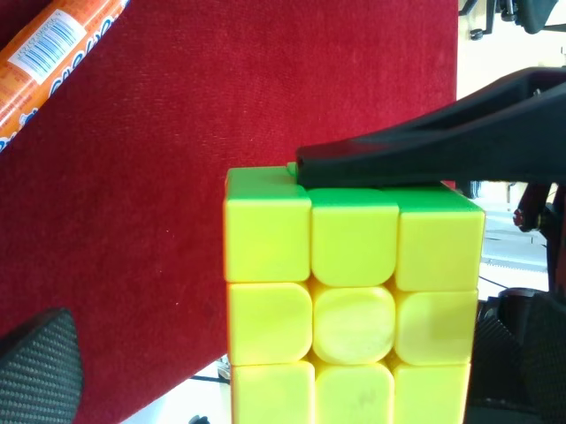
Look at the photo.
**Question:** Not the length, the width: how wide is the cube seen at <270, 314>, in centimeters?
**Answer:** 1.9cm

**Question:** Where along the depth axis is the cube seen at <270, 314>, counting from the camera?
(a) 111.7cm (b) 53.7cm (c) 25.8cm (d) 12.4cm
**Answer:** d

